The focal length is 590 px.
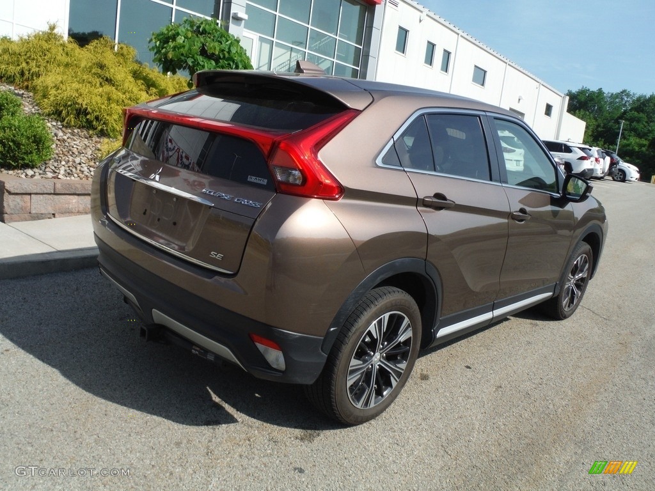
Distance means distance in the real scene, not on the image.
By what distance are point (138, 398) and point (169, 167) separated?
1287 mm

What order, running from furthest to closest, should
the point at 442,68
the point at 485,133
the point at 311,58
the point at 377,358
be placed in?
1. the point at 442,68
2. the point at 311,58
3. the point at 485,133
4. the point at 377,358

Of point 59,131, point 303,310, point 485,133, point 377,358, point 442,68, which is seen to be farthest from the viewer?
point 442,68

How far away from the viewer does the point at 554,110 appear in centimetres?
4528

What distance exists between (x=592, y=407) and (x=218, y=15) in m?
15.3

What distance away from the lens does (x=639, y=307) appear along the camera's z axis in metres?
6.45

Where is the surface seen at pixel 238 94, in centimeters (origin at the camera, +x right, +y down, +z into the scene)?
(-50, -84, 326)

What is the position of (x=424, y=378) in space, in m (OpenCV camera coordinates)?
(0.66, 0.91, 4.00)

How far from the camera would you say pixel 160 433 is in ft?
9.72

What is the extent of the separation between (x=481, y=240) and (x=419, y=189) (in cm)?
73

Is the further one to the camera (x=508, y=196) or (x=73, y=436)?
(x=508, y=196)

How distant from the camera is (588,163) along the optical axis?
84.4 ft

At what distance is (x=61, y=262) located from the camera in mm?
5090

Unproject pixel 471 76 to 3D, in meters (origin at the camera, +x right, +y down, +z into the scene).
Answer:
(7.61, -8.97, 31.09)

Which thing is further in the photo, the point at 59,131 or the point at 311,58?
the point at 311,58

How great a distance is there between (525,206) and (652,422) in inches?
64.2

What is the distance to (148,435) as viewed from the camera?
292 cm

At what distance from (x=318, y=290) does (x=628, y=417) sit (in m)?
2.46

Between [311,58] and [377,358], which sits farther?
[311,58]

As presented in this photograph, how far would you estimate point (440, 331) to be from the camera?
3639 millimetres

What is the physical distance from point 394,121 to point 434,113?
45cm

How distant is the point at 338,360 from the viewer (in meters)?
2.94

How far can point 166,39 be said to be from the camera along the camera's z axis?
974 cm
